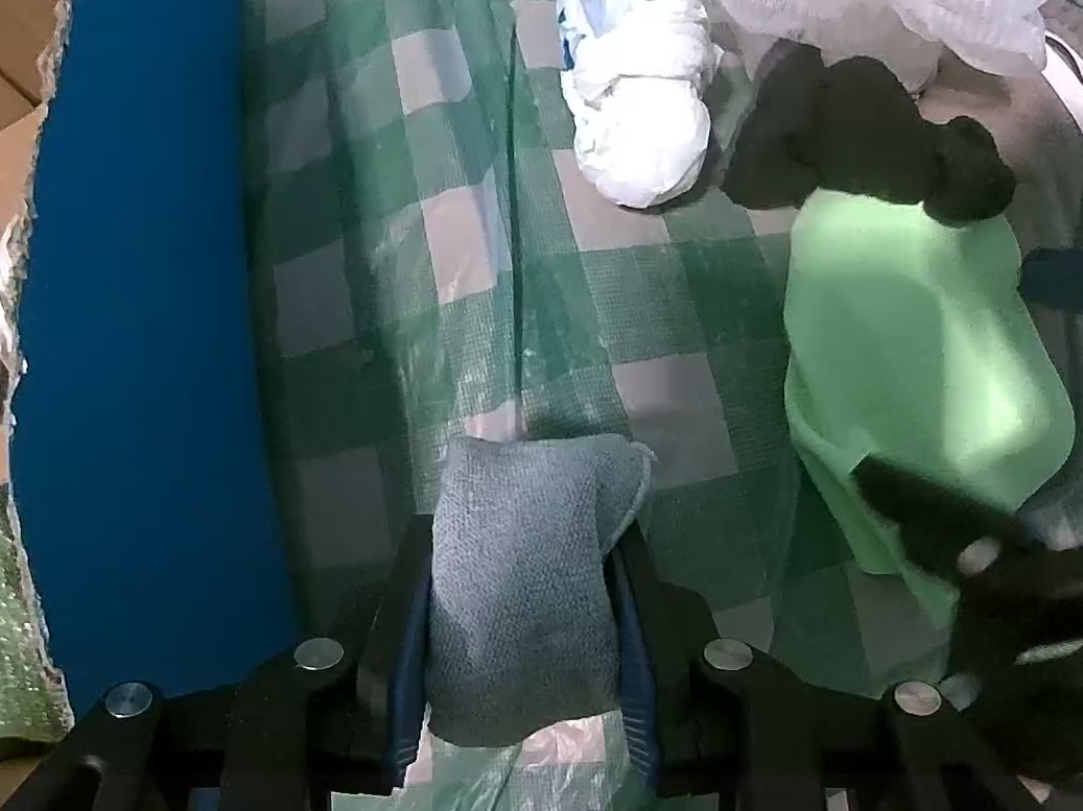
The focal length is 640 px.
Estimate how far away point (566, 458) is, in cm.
10.9
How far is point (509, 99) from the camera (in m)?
0.190
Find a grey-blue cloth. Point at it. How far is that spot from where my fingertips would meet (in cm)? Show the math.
Where the fingertips would meet: pixel (517, 532), depth ≈ 13.1 cm
Grey-blue cloth: pixel (523, 646), depth ≈ 8.6 cm
Ahead = object depth − fingertip depth = 8.6 − 13.1 = -4.5 cm
Right of the fingertips ≈ 0.1 cm
Down from the fingertips ≈ 0.6 cm
Straight-line distance = √(ahead² + right² + down²) = √((-4.5)² + 0.1² + 0.6²) = 4.5 cm
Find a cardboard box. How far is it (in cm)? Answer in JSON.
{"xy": [89, 5], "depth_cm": 10.7}
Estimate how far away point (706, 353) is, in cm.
17.2
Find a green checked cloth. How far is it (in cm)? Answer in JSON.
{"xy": [443, 279], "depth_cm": 18.5}
